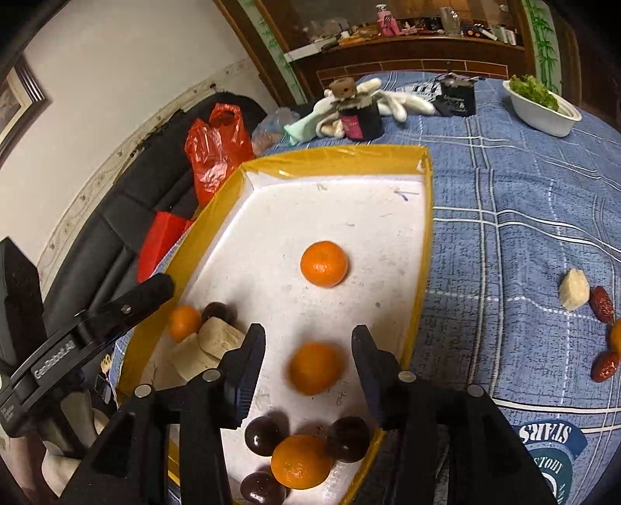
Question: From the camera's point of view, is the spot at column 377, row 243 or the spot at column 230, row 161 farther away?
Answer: spot at column 230, row 161

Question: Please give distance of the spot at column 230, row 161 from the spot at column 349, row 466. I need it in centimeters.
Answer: 83.6

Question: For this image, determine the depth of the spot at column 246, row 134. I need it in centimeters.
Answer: 68.0

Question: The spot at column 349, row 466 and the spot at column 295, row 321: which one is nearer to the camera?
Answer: spot at column 349, row 466

